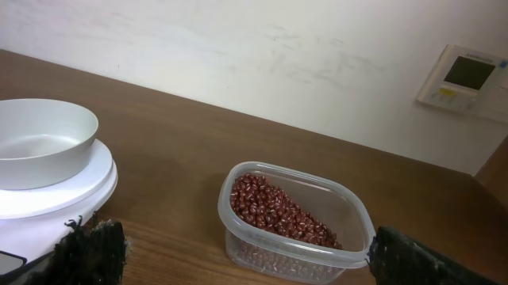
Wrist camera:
Question: Horizontal alignment with the scale @ (x=37, y=209) requires moving which way, left or right? Format: JSON
Answer: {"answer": "left"}

Question: L/R offset to the white bowl @ (x=48, y=127) from the tips? Report lengths in centimeters. Format: JSON Count right as positive.
Answer: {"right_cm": -24.6}

Question: What distance along the pointing axis separates the jaws from the scale @ (x=37, y=209)? Report lengths in centimeters. Format: JSON
Answer: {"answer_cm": 11.4}

Question: how far is the white bowl @ (x=48, y=127) in front of gripper along the direction its pointing
Report lengths in centimeters. Format: JSON
Answer: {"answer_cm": 21.3}

